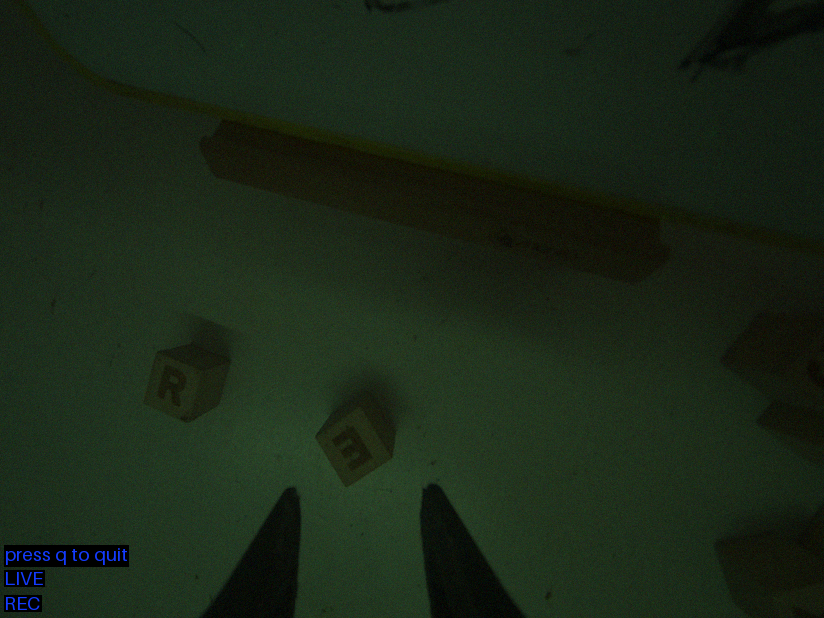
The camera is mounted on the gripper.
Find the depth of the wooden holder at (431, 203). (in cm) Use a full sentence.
In this image, the depth of the wooden holder at (431, 203) is roughly 14.6 cm.
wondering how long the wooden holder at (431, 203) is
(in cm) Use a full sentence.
At full length, the wooden holder at (431, 203) measures close to 20.3 cm.
